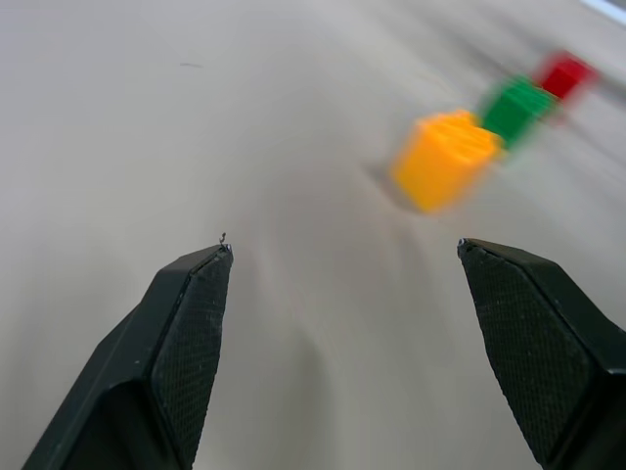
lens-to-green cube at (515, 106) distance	21.9cm
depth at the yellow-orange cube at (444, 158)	17.9cm
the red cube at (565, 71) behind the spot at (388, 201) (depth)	5.7cm
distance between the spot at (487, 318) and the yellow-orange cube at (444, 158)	10.8cm
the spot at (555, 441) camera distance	6.4cm
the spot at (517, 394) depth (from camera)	7.5cm
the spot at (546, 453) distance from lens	6.7cm
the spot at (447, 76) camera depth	29.8cm
